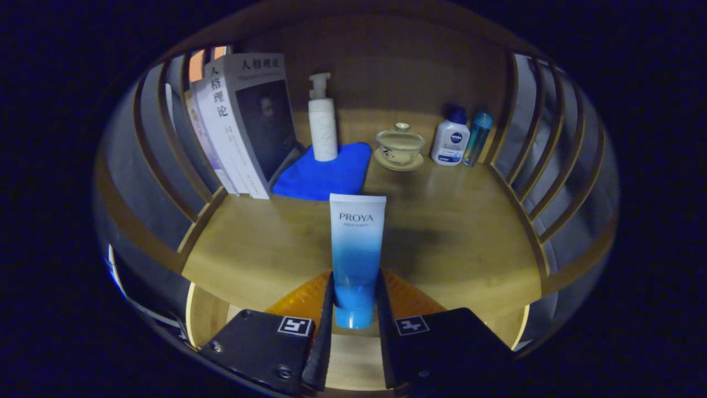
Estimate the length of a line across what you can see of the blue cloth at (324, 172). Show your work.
Actual size ≈ 13.7 cm
Edge pixels: (280, 176), (366, 169)
Apparent size = sqrt((366 - 280)^2 + (176 - 169)^2) = 86 px
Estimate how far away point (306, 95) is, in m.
0.26
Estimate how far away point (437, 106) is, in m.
0.25
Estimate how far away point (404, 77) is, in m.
0.21
